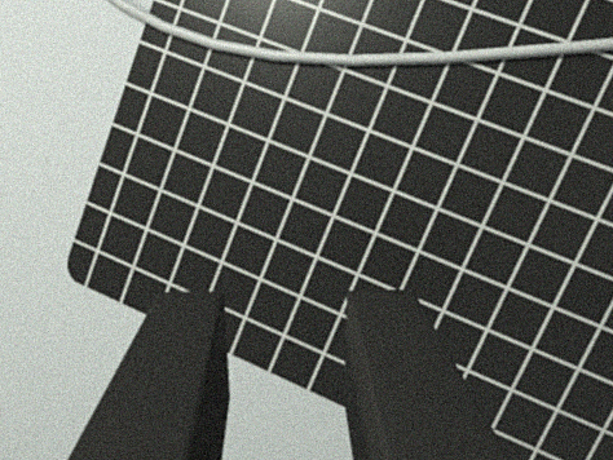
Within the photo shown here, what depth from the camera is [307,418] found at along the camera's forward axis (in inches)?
11.89

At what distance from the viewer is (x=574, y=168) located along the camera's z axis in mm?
273

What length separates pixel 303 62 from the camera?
0.286m

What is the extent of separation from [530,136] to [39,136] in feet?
0.821

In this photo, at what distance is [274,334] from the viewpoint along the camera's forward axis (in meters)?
0.301

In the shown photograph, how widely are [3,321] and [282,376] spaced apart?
16.5 cm

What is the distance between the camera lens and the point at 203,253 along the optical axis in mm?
303

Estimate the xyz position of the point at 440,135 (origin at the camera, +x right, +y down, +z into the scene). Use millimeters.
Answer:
(63, -45, 281)

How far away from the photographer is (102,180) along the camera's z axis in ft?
1.014

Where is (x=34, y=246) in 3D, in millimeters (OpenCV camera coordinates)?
(-152, 9, 319)

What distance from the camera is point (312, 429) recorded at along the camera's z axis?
0.302 m

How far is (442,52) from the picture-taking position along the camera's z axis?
0.275 m

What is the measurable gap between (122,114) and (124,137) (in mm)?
12

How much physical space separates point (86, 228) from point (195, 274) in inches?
2.62

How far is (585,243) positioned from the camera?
0.901 ft

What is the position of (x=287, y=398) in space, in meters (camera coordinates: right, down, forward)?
(-0.010, 0.088, 0.303)
